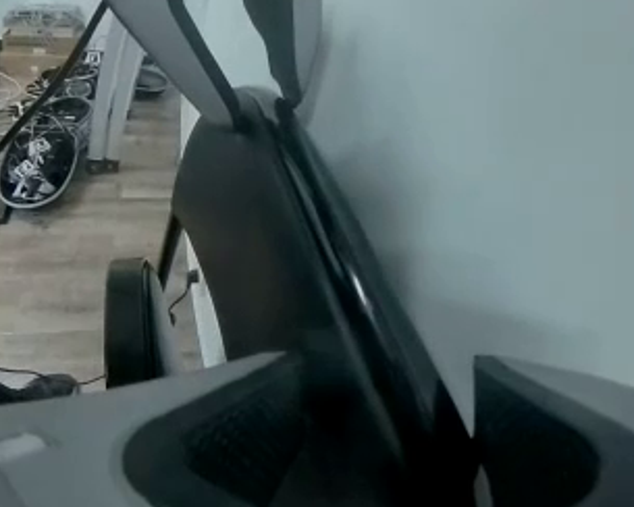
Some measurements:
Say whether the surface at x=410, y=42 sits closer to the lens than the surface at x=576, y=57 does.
No
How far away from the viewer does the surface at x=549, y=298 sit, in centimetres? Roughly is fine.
7
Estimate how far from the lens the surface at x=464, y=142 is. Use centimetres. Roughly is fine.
9
